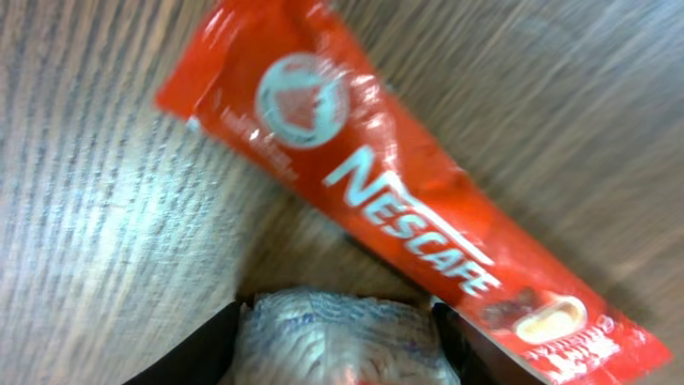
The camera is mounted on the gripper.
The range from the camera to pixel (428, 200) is 7.1 cm.
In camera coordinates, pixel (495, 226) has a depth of 7.8 cm.
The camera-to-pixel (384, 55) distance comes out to 6.8 cm.
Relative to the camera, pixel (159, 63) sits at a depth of 6.8 cm.
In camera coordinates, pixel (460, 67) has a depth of 7.1 cm.
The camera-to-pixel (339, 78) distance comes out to 6.2 cm.
